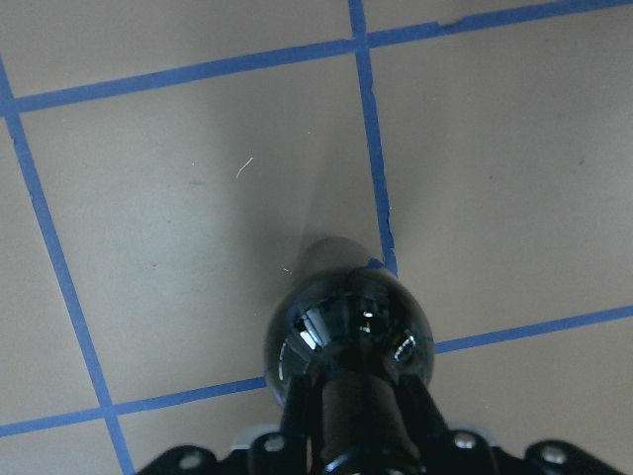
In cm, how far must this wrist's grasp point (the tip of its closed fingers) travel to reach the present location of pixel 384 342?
2.5

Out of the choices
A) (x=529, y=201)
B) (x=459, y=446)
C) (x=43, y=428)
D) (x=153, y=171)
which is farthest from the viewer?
(x=43, y=428)

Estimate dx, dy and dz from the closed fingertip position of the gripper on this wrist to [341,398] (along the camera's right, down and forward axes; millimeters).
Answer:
(-6, -12, -28)

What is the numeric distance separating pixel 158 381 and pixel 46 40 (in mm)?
258

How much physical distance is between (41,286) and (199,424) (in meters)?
0.164

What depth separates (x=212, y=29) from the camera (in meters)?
0.303

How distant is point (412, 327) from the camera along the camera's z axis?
0.614ft

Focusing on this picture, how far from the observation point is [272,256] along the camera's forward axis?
0.344 meters

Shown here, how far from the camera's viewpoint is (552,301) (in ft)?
1.208

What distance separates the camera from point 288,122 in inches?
12.62

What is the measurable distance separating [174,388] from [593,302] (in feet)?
1.136

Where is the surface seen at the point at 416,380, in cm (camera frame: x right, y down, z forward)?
(3.2, 4.8, 15.2)

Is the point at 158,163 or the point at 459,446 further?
the point at 158,163

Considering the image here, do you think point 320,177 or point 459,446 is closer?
point 459,446

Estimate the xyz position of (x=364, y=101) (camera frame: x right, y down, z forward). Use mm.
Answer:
(30, -95, 320)

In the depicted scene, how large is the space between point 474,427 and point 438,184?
0.215m

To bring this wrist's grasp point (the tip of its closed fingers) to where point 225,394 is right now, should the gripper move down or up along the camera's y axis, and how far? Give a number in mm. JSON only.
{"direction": "down", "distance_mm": 70}

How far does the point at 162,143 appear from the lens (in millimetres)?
319

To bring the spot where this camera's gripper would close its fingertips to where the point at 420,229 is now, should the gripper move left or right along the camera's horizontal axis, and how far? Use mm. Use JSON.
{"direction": "right", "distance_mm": 64}

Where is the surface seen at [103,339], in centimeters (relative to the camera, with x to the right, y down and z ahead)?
(-16.8, 8.0, 35.3)

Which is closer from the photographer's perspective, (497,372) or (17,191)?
(17,191)

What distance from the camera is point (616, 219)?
1.161 feet

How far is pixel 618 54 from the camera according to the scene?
323 mm

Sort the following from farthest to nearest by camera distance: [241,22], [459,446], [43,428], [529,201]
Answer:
[43,428] > [529,201] > [241,22] > [459,446]

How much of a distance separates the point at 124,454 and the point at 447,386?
275 millimetres

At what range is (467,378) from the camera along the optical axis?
0.381 meters

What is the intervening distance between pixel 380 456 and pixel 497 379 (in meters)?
0.316
